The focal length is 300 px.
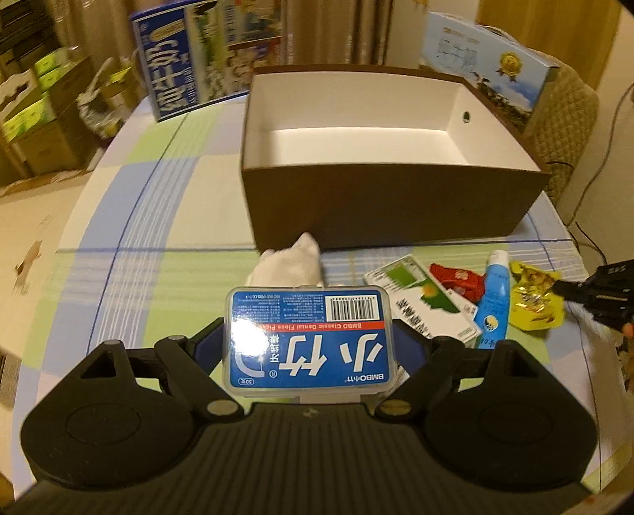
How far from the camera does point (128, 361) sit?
2.91 inches

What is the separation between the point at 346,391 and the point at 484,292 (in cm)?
22.8

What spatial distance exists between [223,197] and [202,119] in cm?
22.2

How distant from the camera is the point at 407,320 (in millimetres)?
225

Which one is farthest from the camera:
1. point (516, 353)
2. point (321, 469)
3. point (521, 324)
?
point (521, 324)

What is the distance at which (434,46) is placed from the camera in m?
0.47

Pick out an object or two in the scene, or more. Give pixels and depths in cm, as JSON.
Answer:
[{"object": "white cloth", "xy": [289, 261], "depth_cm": 25.4}, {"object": "checked tablecloth", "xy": [166, 277], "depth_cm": 30.0}, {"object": "red packet", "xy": [455, 277], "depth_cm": 27.9}, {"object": "blue dental floss pick box", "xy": [308, 340], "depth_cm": 12.3}, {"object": "open brown box", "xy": [388, 206], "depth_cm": 27.3}]

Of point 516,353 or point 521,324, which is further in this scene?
point 521,324

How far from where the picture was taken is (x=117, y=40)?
3.310ft

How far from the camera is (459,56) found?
440 mm

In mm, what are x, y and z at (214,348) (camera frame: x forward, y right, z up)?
(117, -41, -41)

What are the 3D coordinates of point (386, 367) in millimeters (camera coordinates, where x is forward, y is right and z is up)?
(118, 33, -50)

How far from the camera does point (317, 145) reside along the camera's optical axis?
0.43m

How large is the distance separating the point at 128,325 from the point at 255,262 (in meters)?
0.16

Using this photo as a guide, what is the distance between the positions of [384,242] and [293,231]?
105 mm

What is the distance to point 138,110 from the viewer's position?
1.694 ft

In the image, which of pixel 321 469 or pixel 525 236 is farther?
pixel 525 236

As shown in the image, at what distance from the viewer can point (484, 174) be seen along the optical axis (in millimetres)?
242
